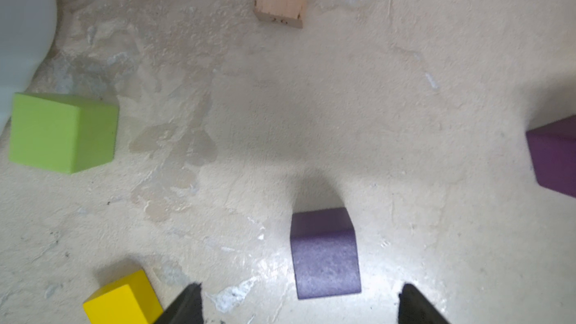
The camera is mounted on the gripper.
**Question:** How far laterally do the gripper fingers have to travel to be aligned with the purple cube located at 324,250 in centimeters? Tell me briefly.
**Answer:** It comes to 1.0 cm right.

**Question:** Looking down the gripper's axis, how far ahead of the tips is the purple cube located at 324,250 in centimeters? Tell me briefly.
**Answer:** Roughly 2.9 cm ahead of the tips.

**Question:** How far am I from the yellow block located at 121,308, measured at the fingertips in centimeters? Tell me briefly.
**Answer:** I estimate 11.5 cm.

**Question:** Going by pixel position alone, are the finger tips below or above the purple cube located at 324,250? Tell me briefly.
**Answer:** The finger tips appear below the purple cube located at 324,250 in the photo.

